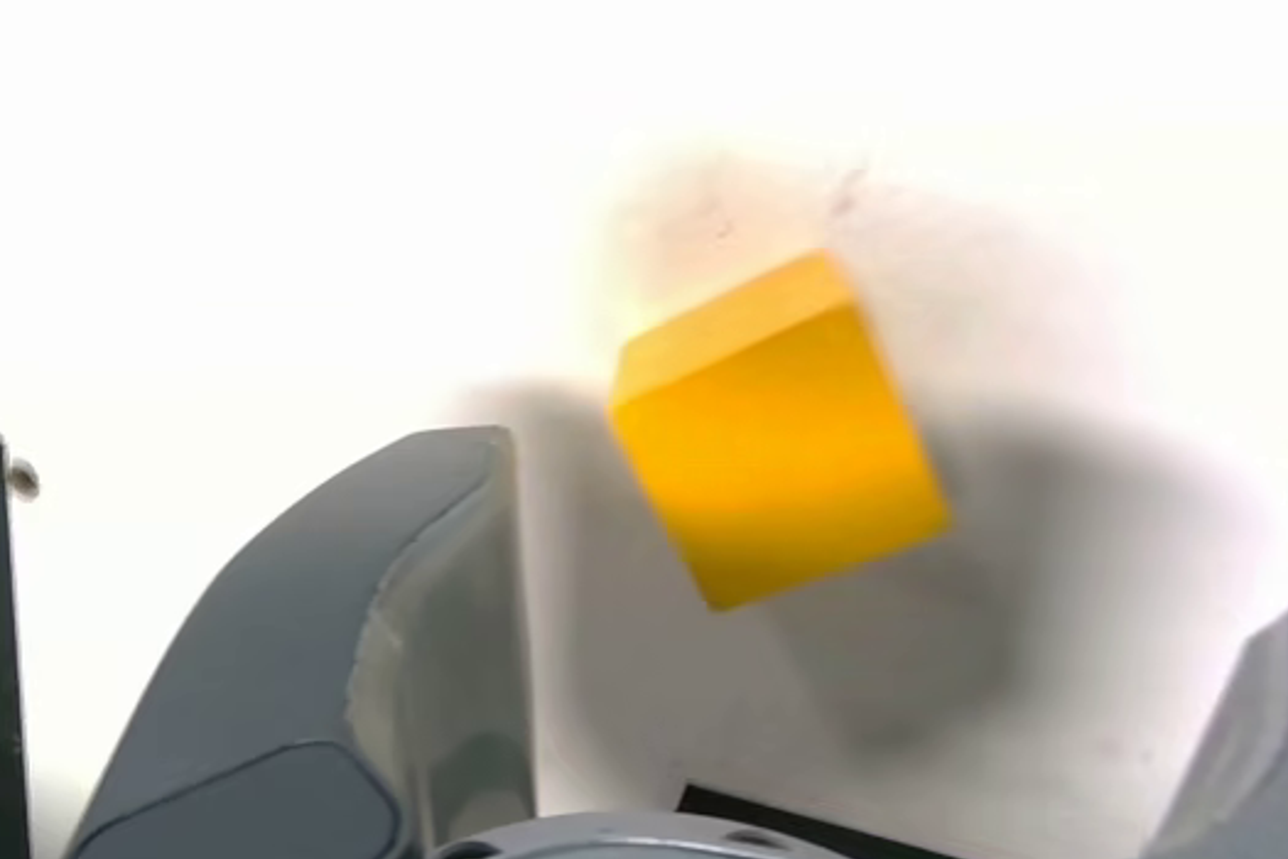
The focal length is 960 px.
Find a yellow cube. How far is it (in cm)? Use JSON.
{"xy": [764, 425], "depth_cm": 14.1}
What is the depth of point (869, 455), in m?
0.140
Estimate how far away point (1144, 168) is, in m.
0.153
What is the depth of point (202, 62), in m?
0.173
